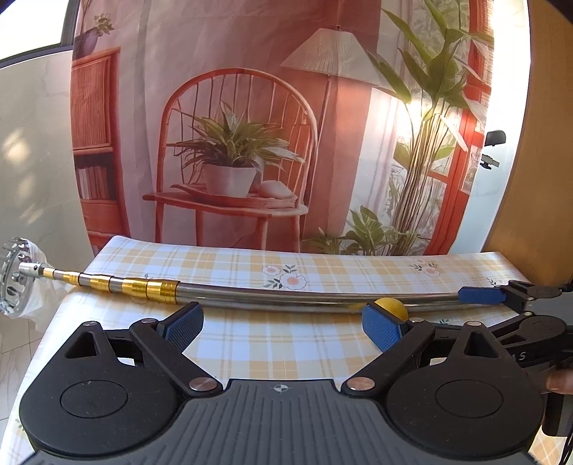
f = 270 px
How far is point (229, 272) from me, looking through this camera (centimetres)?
Maybe 39.1 centimetres.
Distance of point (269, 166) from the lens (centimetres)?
Close to 66.0 centimetres.
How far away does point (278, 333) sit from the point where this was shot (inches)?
Its depth is about 11.8 inches.
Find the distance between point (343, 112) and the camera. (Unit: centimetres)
It's roughly 58.5 centimetres from the lens.
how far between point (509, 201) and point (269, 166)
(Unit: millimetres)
652 millimetres or so.
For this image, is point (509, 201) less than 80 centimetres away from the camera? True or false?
True.
